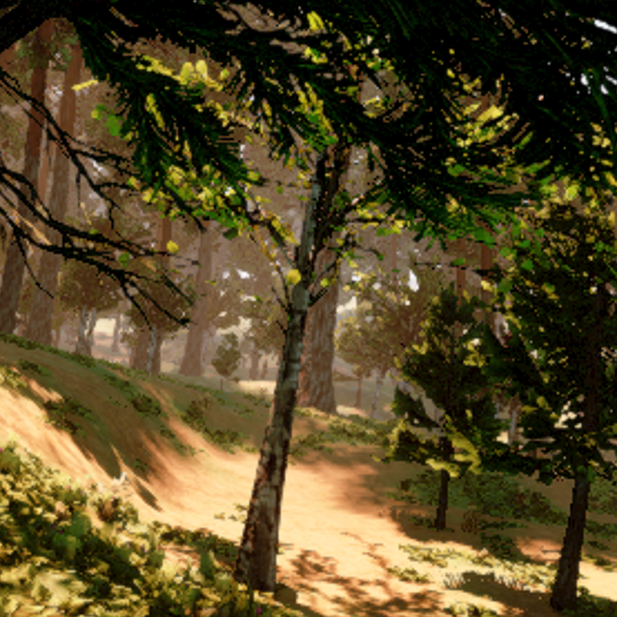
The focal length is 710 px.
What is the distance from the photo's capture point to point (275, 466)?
36.7 feet

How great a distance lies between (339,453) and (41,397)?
1283 centimetres

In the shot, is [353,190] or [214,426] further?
[353,190]

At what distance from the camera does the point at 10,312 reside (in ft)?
72.1

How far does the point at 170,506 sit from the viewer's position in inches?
631

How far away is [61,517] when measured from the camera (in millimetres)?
9476

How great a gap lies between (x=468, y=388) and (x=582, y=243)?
23.6ft

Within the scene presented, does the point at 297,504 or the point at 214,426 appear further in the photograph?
the point at 214,426

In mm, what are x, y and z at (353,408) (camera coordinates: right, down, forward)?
(3126, 7777, 55414)

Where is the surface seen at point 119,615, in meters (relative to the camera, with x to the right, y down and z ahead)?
(-1.91, 3.07, 6.90)

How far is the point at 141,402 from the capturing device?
19.9 m

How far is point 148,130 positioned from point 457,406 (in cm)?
1612

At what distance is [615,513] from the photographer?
2560cm

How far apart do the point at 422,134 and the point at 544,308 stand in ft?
38.0

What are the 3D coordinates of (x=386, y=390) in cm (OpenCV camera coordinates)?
(678, 766, 6655)

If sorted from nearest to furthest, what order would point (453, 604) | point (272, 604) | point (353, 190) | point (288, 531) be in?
1. point (272, 604)
2. point (453, 604)
3. point (288, 531)
4. point (353, 190)

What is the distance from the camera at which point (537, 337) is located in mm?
14851

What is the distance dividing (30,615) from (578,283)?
1120cm

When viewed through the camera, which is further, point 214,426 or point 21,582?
point 214,426

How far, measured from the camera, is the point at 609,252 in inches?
509

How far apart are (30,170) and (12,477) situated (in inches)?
620

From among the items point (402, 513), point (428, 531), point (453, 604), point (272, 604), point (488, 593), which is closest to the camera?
point (272, 604)

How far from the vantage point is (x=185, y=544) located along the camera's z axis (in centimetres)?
1312
